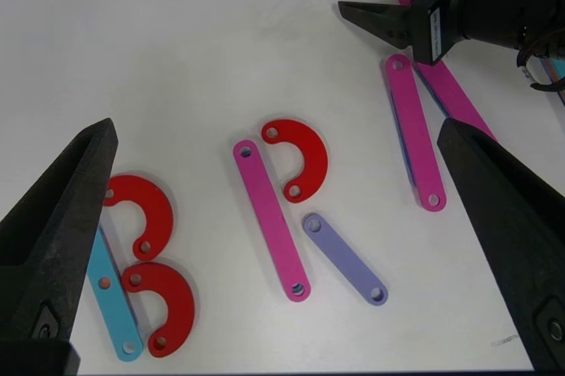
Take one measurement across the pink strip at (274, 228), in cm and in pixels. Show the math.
Actual size: about 13.1 cm
Edges: (241, 141), (302, 300)
Size in the image = sqrt((302 - 241)^2 + (300 - 141)^2) = 170 px
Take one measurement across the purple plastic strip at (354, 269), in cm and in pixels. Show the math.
Actual size: about 9.1 cm
Edges: (306, 216), (384, 302)
Size in the image = sqrt((384 - 306)^2 + (302 - 216)^2) = 116 px
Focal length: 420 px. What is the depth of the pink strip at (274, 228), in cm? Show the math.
Depth = focal length * actual size / size in the image = 420 * 13.1 / 170 = 32.4 cm
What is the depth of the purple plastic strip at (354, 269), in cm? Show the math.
Depth = focal length * actual size / size in the image = 420 * 9.1 / 116 = 32.9 cm
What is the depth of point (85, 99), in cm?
34.4
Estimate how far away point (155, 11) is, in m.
0.356
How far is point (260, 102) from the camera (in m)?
0.346
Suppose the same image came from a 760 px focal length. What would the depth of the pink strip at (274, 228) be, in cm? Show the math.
Depth = focal length * actual size / size in the image = 760 * 13.1 / 170 = 58.6 cm
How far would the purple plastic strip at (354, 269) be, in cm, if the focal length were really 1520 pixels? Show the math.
Depth = focal length * actual size / size in the image = 1520 * 9.1 / 116 = 119.2 cm
